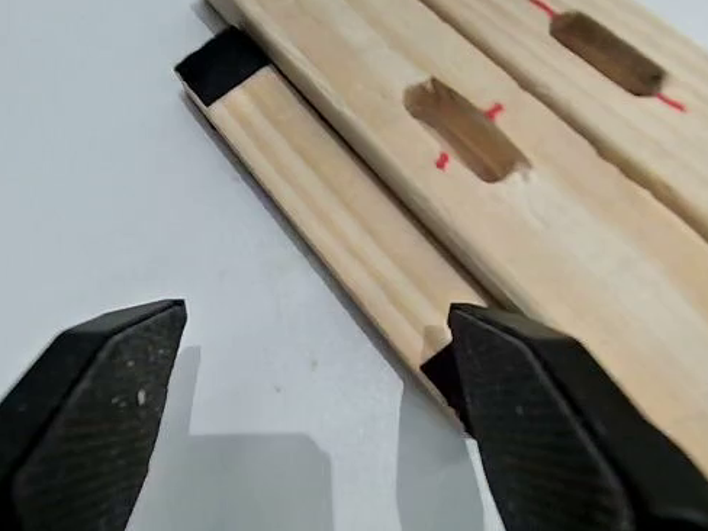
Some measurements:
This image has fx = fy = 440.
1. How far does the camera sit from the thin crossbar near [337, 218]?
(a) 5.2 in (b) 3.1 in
a
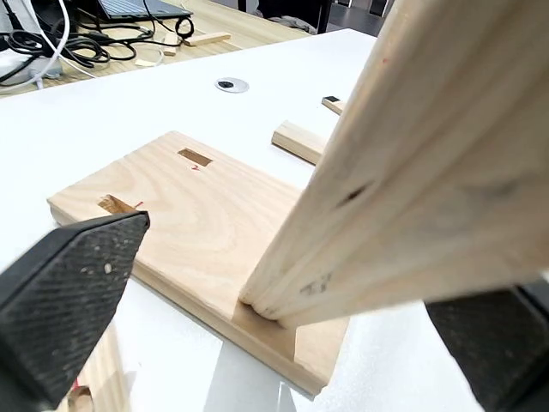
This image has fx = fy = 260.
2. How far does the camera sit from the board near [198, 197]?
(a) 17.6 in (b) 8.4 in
b
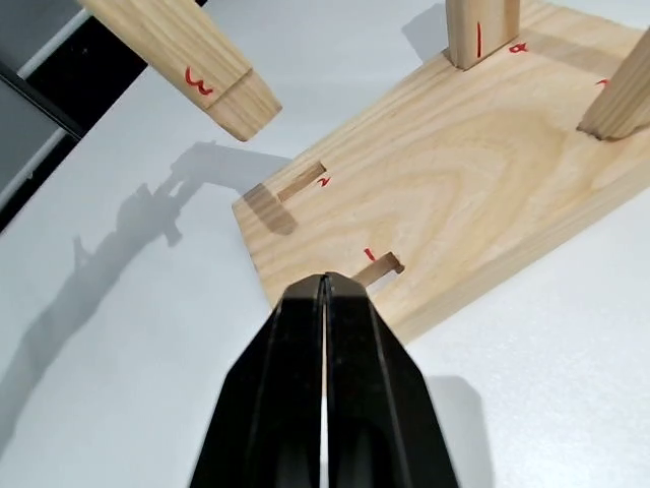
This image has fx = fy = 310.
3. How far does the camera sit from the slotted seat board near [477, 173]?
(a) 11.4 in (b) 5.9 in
b
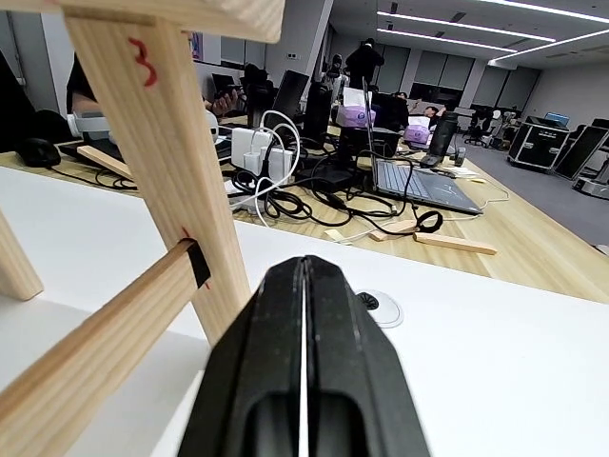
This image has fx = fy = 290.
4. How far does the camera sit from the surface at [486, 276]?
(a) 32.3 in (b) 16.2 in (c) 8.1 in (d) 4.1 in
b
